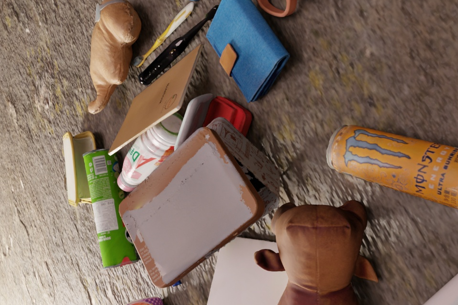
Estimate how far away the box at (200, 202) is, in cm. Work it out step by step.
Opposite edges: (135, 248), (261, 152)
Physical span across the view ~ 20.5 cm
Span in pixels = sqrt((261 - 135)**2 + (248 - 152)**2) = 158 px
Focal length ~ 440 px
Distance = focal length * physical span / span in pixels = 440 * 20.5 / 158 = 57.1 cm
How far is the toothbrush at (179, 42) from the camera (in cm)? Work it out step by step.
Opposite edges: (140, 82), (218, 5)
Physical span across the view ~ 18.7 cm
Span in pixels = sqrt((218 - 140)**2 + (82 - 5)**2) = 110 px
Distance = focal length * physical span / span in pixels = 440 * 18.7 / 110 = 74.8 cm
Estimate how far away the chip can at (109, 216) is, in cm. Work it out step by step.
Opposite edges: (97, 149), (120, 266)
Physical span across the view ~ 24.1 cm
Span in pixels = sqrt((120 - 97)**2 + (266 - 149)**2) = 119 px
Distance = focal length * physical span / span in pixels = 440 * 24.1 / 119 = 89.1 cm
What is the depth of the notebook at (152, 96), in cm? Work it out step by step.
Opposite edges: (201, 45), (109, 154)
Physical span across the view ~ 24.2 cm
Span in pixels = sqrt((201 - 109)**2 + (154 - 45)**2) = 143 px
Distance = focal length * physical span / span in pixels = 440 * 24.2 / 143 = 74.5 cm
